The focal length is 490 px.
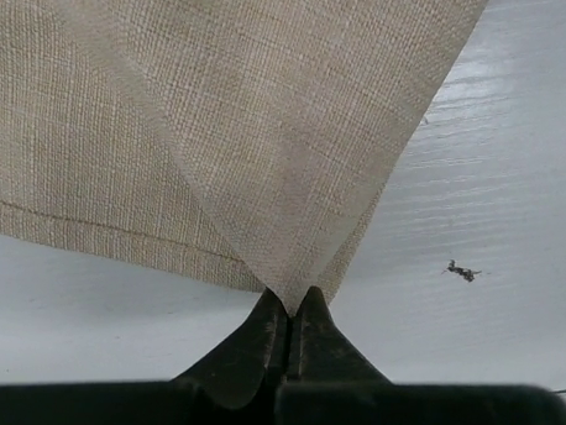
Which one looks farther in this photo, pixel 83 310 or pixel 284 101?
pixel 83 310

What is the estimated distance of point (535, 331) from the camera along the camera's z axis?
0.571 feet

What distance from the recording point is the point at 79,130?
0.449ft

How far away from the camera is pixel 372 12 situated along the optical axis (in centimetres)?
12.1

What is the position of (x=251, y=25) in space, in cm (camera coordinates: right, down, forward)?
(-0.8, -4.6, 12.4)

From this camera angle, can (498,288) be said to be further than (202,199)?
Yes

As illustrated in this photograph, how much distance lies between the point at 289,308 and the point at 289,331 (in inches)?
0.68

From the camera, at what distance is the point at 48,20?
0.405 feet

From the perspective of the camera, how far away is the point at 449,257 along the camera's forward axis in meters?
0.159

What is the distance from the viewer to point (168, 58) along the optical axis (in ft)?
0.410

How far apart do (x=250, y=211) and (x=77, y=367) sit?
69mm

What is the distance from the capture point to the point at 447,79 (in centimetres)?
13.2

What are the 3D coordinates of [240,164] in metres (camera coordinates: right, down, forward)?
(-0.012, -0.013, 0.137)

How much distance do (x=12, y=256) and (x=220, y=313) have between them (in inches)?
2.63

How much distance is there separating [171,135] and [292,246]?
47 mm

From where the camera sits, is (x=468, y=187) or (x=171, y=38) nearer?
(x=171, y=38)

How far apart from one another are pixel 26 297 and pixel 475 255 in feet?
0.489

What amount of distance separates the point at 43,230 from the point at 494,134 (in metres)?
0.137

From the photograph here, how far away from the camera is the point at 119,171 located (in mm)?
142

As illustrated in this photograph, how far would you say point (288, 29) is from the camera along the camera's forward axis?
0.124 metres

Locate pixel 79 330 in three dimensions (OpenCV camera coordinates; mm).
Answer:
(-70, 41, 168)
